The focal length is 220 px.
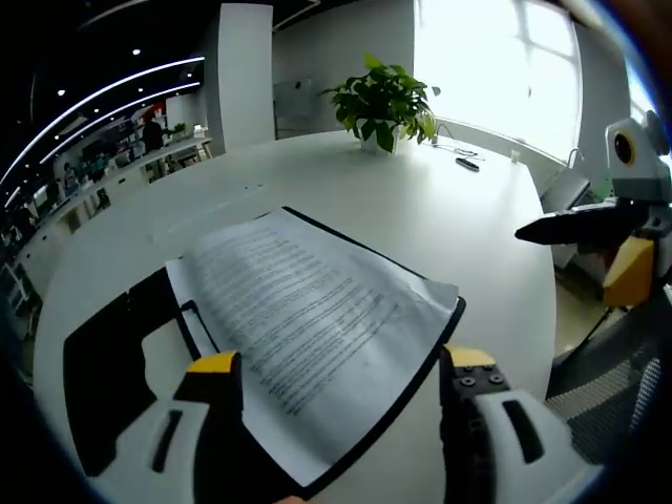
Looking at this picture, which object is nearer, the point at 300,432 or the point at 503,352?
the point at 300,432

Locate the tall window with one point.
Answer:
[494,63]

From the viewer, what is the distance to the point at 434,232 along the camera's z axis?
0.317 meters

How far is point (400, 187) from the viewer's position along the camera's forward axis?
1.517 feet

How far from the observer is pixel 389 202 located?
39.7 cm

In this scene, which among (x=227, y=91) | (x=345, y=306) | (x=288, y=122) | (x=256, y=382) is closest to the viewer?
(x=256, y=382)

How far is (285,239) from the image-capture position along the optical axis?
11.16 inches

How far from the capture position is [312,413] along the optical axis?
0.121 metres

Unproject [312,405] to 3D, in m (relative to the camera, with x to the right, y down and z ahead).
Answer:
(-0.018, 0.106, 0.125)

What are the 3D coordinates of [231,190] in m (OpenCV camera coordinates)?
(-0.252, -0.144, 0.463)

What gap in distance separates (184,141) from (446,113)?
3214mm

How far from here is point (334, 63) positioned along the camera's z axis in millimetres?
2103

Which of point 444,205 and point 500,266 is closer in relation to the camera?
point 500,266

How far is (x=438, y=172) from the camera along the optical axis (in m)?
0.578

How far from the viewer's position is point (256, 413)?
0.385 ft

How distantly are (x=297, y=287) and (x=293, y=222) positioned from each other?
0.452ft

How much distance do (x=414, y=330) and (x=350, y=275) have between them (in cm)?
8.8

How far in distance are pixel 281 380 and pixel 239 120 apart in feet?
9.467
